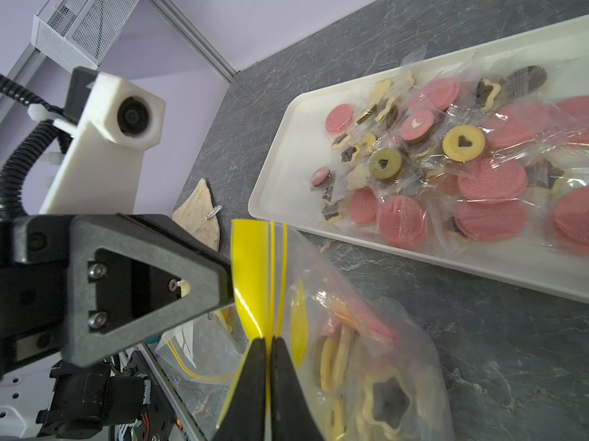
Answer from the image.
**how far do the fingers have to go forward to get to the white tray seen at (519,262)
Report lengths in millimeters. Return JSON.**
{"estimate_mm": 95}

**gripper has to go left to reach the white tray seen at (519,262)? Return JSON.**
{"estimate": false}

